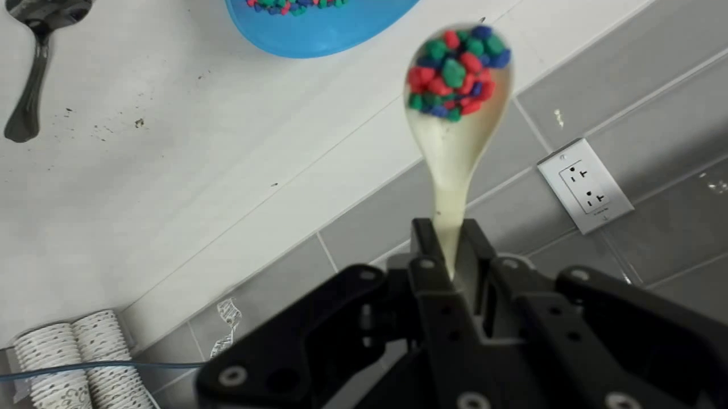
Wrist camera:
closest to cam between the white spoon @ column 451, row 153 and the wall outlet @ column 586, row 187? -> the white spoon
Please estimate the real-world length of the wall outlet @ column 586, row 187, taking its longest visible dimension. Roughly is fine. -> around 0.11 m
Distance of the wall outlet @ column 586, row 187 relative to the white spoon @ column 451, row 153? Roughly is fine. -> around 0.47 m
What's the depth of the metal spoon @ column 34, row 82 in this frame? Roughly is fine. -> around 0.30 m
